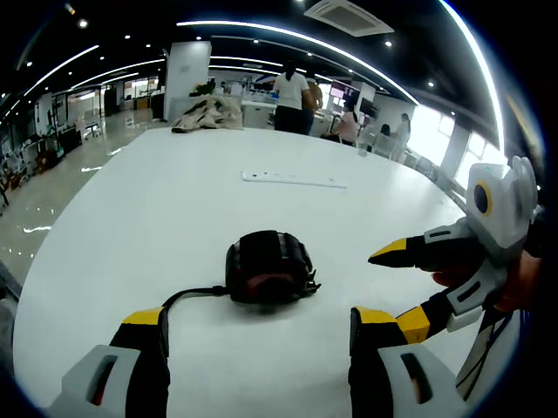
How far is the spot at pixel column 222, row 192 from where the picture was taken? 14.5 inches.
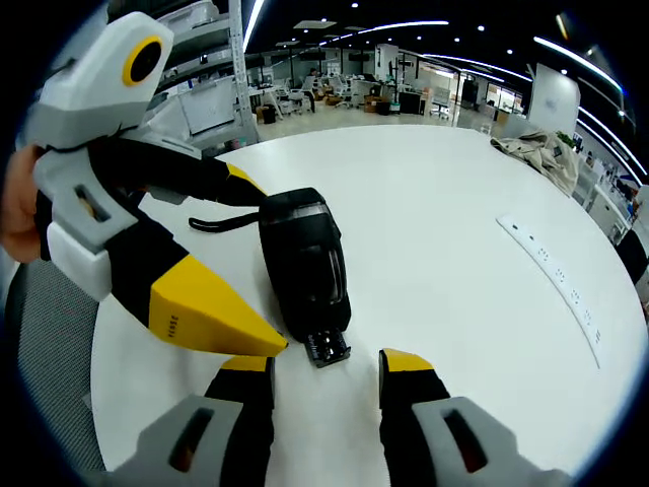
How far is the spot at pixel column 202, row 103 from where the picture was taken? 29.3 inches.
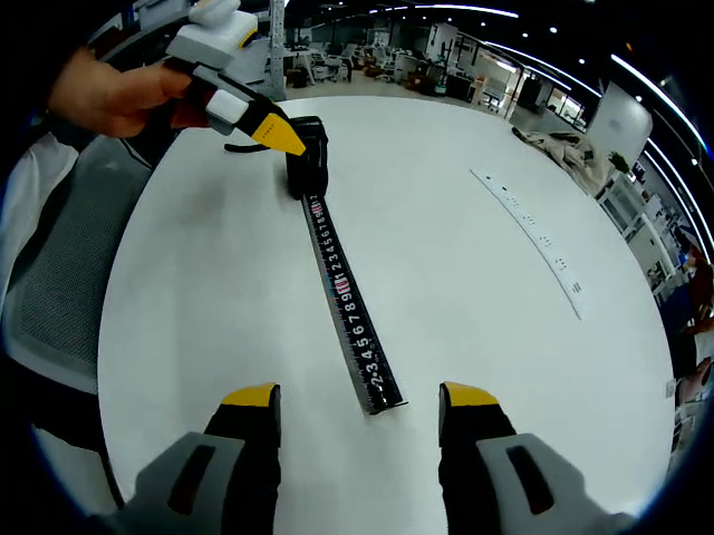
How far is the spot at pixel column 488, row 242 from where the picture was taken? 10.0 inches.
